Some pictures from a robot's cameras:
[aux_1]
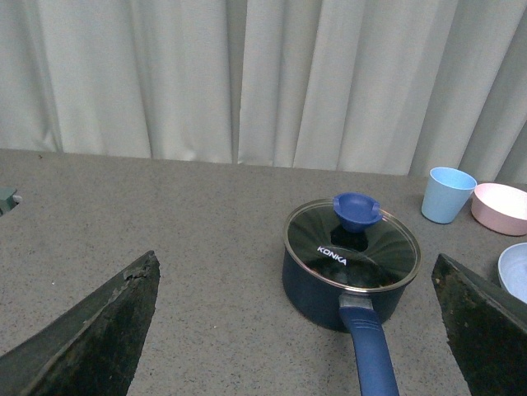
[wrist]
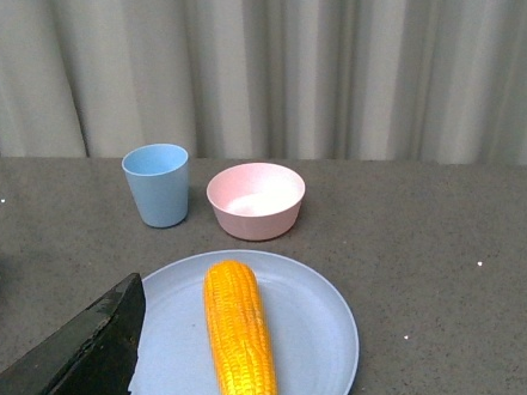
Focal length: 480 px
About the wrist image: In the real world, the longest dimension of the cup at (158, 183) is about eleven centimetres.
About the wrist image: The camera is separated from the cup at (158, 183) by fifty-four centimetres.
